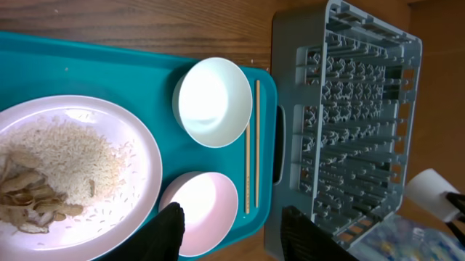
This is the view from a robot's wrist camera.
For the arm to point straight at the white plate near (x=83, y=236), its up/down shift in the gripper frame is 159 millimetres down.
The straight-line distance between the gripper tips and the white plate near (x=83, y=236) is 265 millimetres.
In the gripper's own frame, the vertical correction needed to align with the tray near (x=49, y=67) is 26 millimetres up.
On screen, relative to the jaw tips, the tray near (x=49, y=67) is higher.
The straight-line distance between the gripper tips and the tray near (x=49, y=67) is 254 millimetres.
